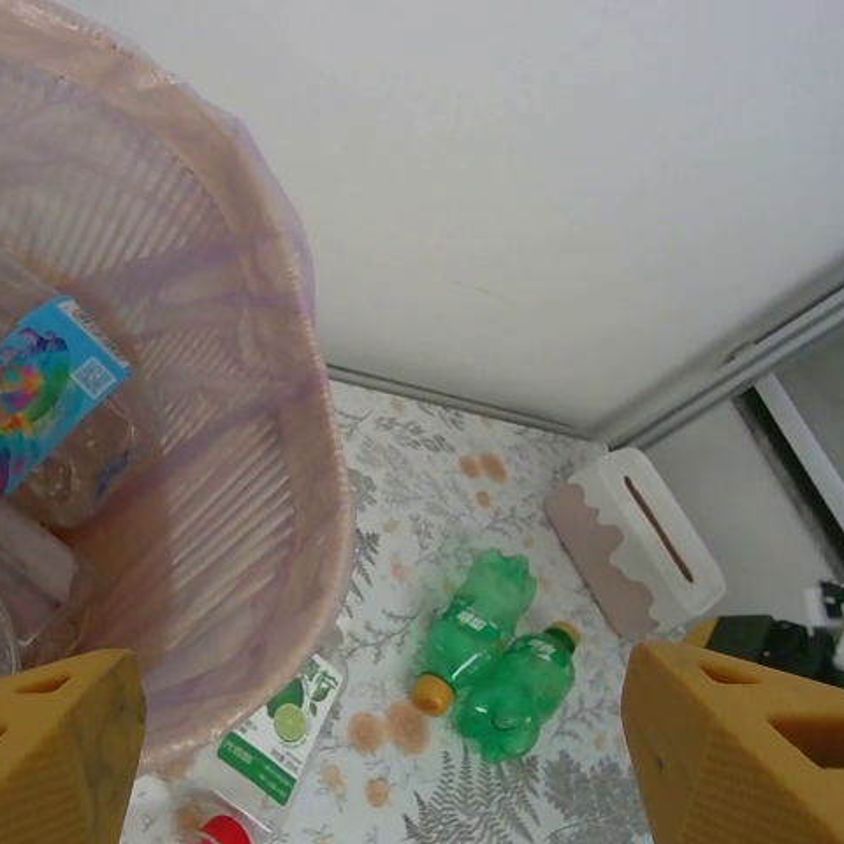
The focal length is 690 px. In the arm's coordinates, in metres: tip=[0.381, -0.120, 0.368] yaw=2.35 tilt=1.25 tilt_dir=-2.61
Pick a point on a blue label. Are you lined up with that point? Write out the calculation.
Blue label: at (27, 396)
Going straight down, the gripper lands: below the image
Error right in the image: about -0.055 m
Error up in the image: about 0.135 m
Image right, in the arm's axes = (cos(yaw), sin(yaw)) = (cos(2.35), sin(2.35)) = (-0.703, 0.711)
Image up, in the arm's axes = (-sin(yaw), cos(yaw)) = (-0.711, -0.703)
Move = error right * image right + error up * image up = -0.055 * (-0.703, 0.711) + 0.135 * (-0.711, -0.703) = (-0.057, -0.134) m
Goal = tip + move = (0.381, -0.120) + (-0.057, -0.134) = (0.324, -0.254) m
Length of the move = sqrt((-0.057)^2 + (-0.134)^2) = 0.146 m
Lined up (within 0.02 m)? 0.146 >= 0.02, so no
